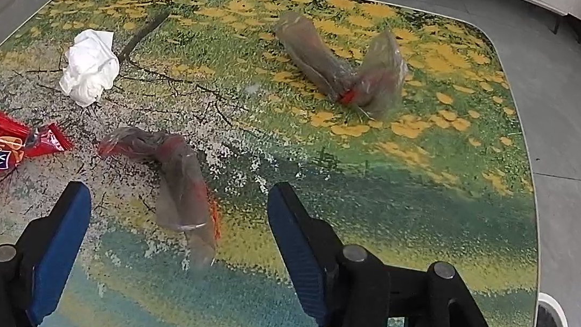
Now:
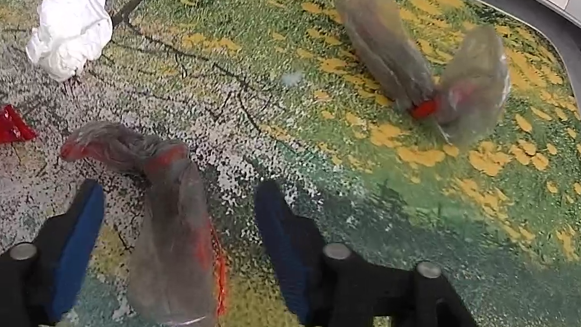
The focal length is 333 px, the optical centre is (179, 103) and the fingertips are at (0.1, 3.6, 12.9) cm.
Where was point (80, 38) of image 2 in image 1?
[99, 74]
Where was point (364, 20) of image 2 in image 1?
[297, 42]
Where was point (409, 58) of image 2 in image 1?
[330, 64]
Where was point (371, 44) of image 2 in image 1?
[304, 59]
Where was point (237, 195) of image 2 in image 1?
[220, 167]
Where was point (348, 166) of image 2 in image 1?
[295, 141]
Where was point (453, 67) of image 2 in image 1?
[365, 65]
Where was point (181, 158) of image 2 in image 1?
[181, 142]
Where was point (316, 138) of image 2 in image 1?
[271, 126]
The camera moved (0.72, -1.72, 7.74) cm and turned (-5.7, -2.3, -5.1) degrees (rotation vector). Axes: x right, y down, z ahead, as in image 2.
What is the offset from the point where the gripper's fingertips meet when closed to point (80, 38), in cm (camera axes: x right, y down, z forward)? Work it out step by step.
Match in image 1: (99, 74)
Lens distortion: too large to triangulate
Depth by eye: about 19.3 cm
Right of the camera: about -6.0 cm
Down from the camera: about -3.9 cm
From the fingertips = (right, down, depth) - fingertips = (-6.0, -3.9, 19.3) - (0.1, 3.6, 12.9) = (-6.1, -7.5, 6.4) cm
If I closed now, would that point be between the fingertips? no
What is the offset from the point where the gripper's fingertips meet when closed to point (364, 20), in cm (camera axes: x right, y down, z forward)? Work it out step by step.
Match in image 1: (297, 42)
Lens distortion: too large to triangulate
Depth by eye: about 13.7 cm
Right of the camera: about 8.8 cm
Down from the camera: about -3.9 cm
From the fingertips = (right, down, depth) - fingertips = (8.8, -3.9, 13.7) - (0.1, 3.6, 12.9) = (8.7, -7.5, 0.8) cm
If I closed now, would that point be between the fingertips? no
